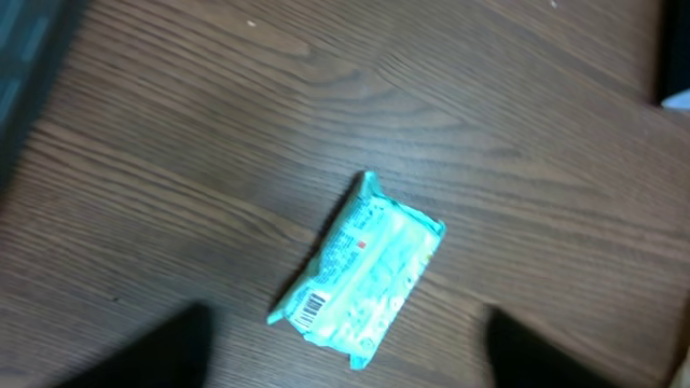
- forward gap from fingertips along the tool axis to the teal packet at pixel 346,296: 11.8 centimetres
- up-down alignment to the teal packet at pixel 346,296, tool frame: down by 10.0 centimetres
